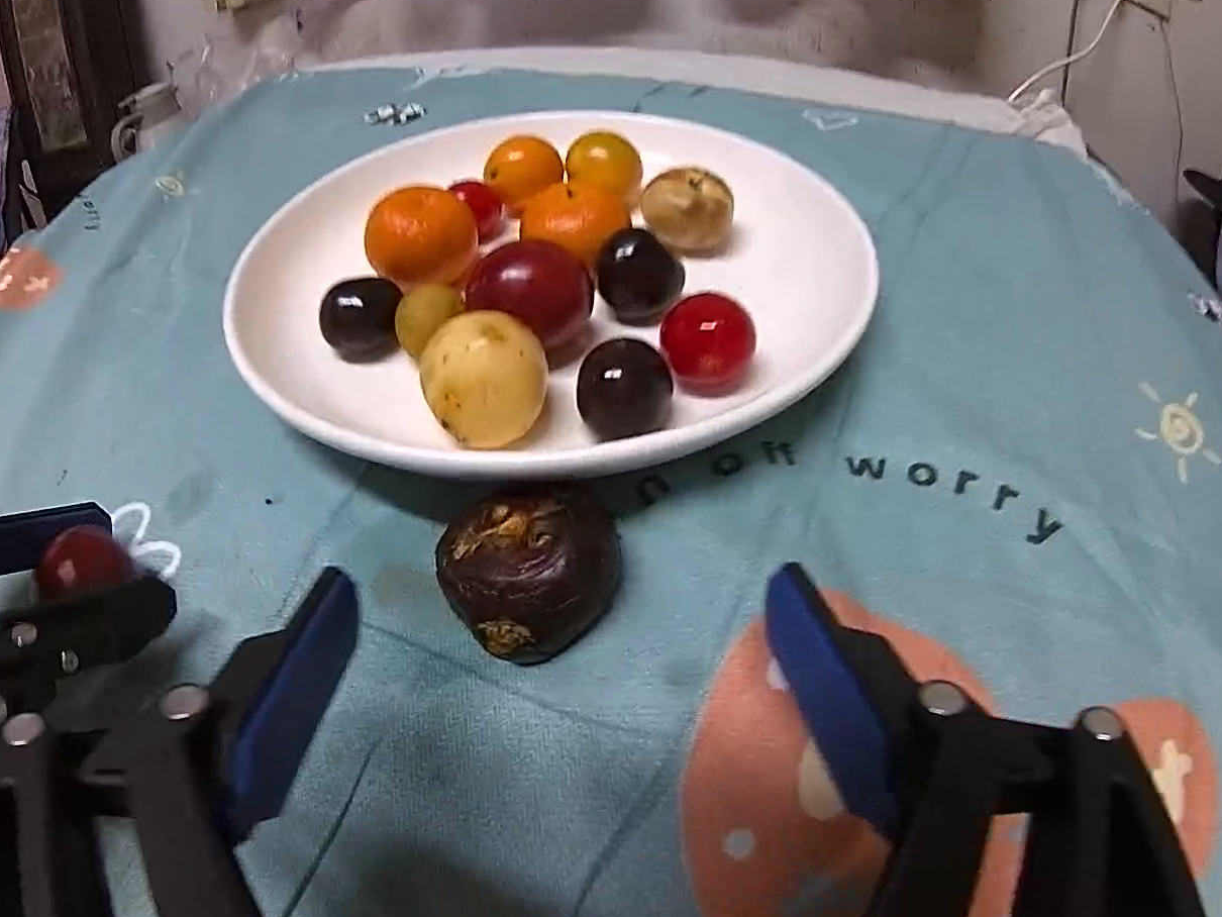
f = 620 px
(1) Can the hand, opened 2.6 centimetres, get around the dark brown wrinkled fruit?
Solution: No.
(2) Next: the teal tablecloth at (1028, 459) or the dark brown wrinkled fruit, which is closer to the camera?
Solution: The dark brown wrinkled fruit.
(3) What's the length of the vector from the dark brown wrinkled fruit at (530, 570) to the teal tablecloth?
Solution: 16.0 centimetres.
